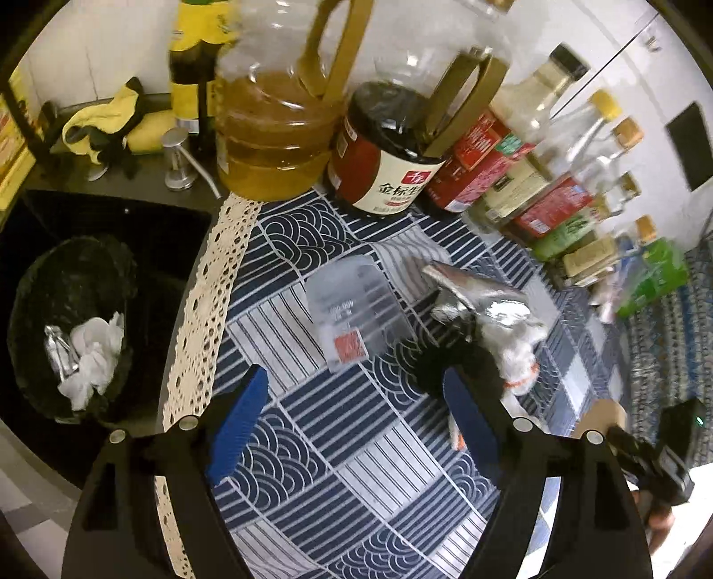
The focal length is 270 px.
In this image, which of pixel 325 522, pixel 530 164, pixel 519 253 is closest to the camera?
pixel 325 522

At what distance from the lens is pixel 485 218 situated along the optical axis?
0.987 feet

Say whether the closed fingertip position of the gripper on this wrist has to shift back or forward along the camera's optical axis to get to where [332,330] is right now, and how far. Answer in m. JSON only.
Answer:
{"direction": "forward", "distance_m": 0.051}

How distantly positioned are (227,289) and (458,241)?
0.256m

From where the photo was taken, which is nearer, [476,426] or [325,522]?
[476,426]

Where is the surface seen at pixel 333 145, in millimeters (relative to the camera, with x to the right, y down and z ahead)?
(-23, -143, 230)

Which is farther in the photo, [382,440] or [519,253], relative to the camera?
[519,253]

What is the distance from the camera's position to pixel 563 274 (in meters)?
0.332

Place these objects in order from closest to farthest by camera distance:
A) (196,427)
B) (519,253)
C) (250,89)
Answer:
(196,427), (250,89), (519,253)

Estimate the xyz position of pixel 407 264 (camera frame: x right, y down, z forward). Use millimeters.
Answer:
(49, -33, 269)

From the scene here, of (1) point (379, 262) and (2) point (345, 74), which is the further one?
(1) point (379, 262)

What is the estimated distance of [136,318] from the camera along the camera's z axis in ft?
0.747

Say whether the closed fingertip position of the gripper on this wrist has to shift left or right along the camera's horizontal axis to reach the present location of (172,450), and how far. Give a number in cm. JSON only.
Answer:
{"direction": "left", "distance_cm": 5.2}

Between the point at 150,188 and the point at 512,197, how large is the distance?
39.3 centimetres

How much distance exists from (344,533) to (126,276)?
0.343 meters

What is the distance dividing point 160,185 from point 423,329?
1.027 feet

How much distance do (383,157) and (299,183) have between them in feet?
0.297

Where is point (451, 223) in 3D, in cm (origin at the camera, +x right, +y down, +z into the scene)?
(11.5, -9.2, 31.8)

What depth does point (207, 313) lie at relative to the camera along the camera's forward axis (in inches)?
7.80

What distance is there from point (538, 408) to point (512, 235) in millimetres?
237

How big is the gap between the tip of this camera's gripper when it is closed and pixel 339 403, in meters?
0.099

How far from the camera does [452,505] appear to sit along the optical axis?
0.207 m

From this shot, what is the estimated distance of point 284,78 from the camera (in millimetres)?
140

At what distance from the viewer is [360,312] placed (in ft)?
0.594

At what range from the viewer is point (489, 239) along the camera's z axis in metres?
0.332

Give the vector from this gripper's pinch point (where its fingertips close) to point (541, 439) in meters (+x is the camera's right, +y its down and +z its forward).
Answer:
(0.054, 0.007, -0.071)

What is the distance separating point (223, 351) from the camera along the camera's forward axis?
0.643ft
